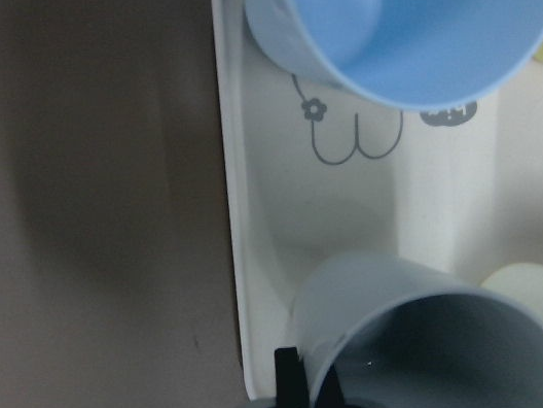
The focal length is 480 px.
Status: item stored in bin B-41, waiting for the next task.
Guess how far the cup at (426, 355) is from the lens. Give it in cm. Reply in plain English.
Seen from the camera, the cup at (426, 355) lies at a depth of 20.5 centimeters.
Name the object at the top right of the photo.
A light blue cup
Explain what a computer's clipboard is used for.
It temporarily holds copied or cut data so that it can be pasted somewhere else.
Of the surface at (470, 172) and the surface at (82, 144), which lies nearer to the camera? Reply in plain English.
Looking at the surface at (470, 172) and the surface at (82, 144), what sits nearer the lens is the surface at (82, 144).
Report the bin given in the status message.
The item is stored in bin B-41.
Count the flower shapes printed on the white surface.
One flower
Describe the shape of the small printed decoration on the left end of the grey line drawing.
It is shaped like a small flower with rounded petals.
how far apart the cup at (426, 355) and the surface at (200, 215)
Give it in cm. Reply in plain English.
Measured point to point, the cup at (426, 355) and the surface at (200, 215) are 11.4 centimeters apart.
